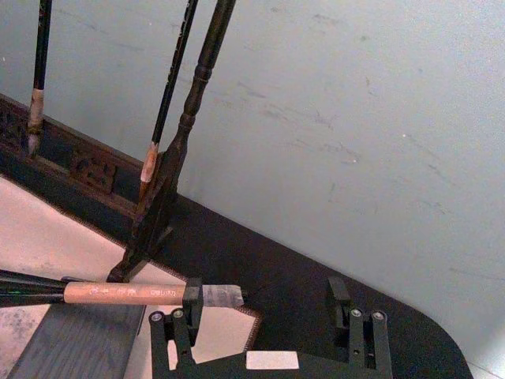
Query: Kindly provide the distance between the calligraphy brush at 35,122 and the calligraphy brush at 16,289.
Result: 15.8 centimetres.
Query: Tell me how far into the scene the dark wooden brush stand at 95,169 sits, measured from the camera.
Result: 29.9 centimetres.
